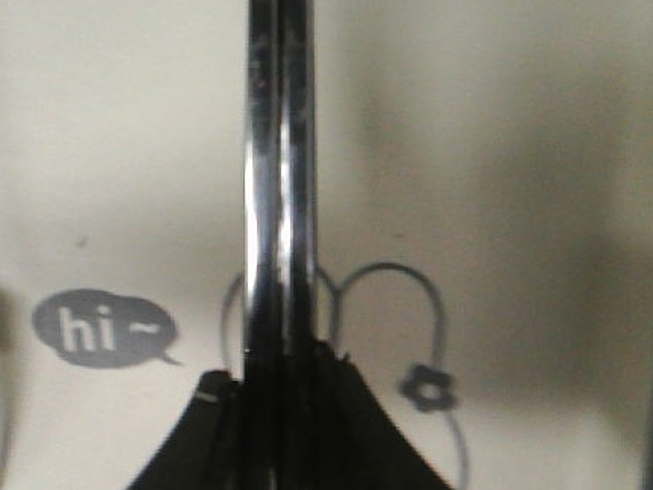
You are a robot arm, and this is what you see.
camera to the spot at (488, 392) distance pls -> Roughly 16.7 centimeters from the viewpoint.
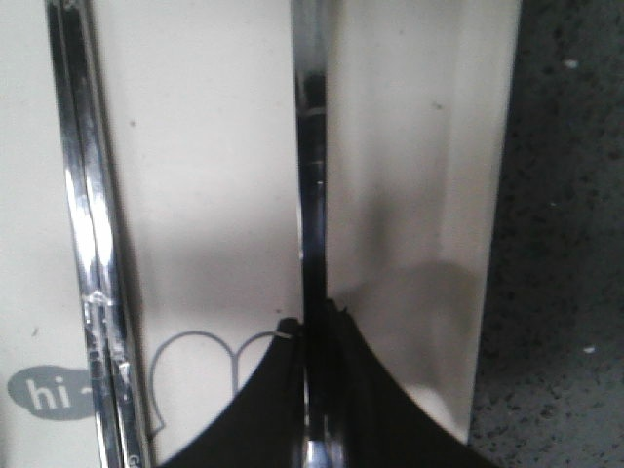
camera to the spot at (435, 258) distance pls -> Roughly 12.5 centimeters from the viewpoint.
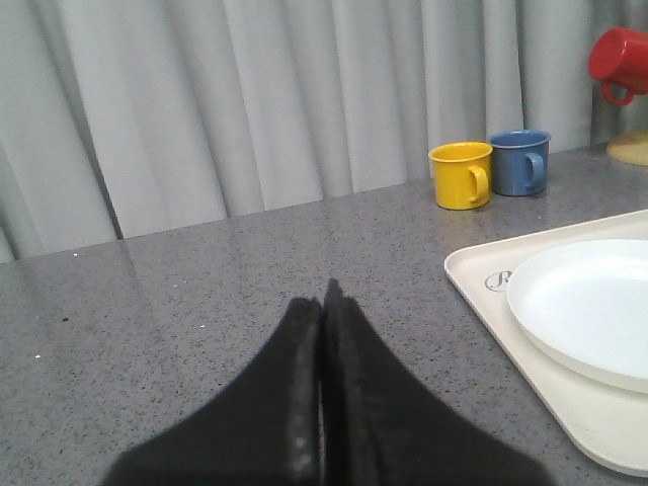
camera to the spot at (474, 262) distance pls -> Roughly 49.8 centimeters from the viewpoint.
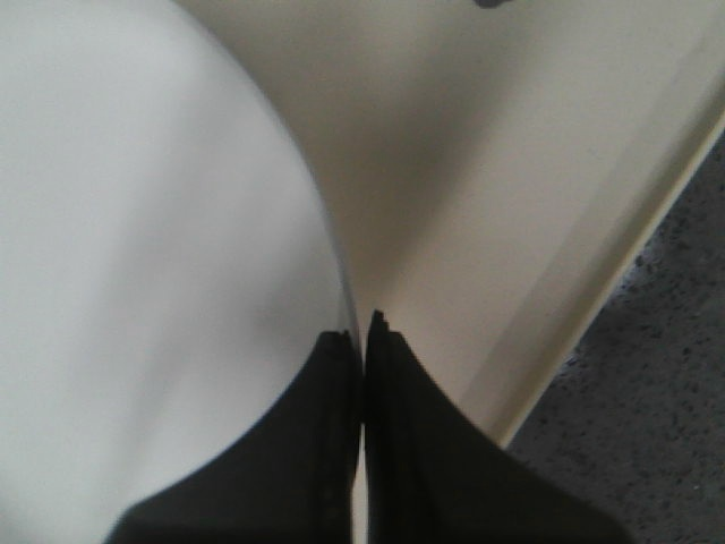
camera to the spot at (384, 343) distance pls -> Roughly 11.2 centimeters from the viewpoint.
